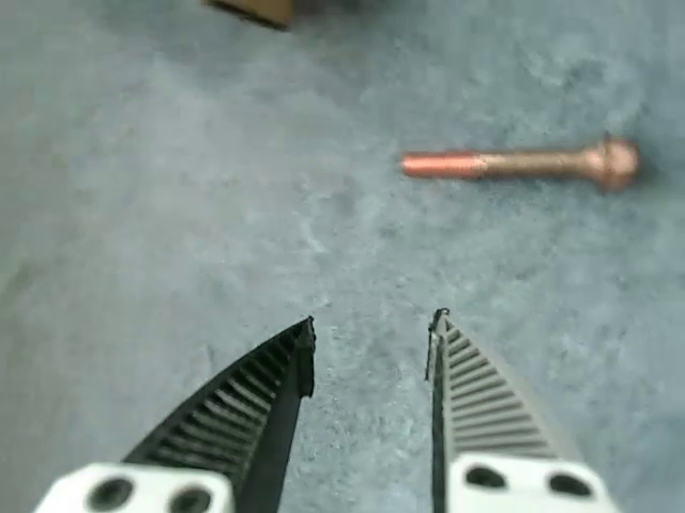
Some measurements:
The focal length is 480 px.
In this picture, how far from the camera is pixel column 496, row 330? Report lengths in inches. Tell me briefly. Pixel column 496, row 330 has a depth from the camera of 7.4 in.
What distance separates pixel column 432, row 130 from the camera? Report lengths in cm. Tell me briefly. Looking through the camera, pixel column 432, row 130 is about 18.1 cm away.
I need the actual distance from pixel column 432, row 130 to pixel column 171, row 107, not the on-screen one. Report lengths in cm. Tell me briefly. Measured point to point, pixel column 432, row 130 and pixel column 171, row 107 are 12.4 cm apart.
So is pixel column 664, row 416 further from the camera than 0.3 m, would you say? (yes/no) no
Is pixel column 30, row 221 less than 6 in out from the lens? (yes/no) no
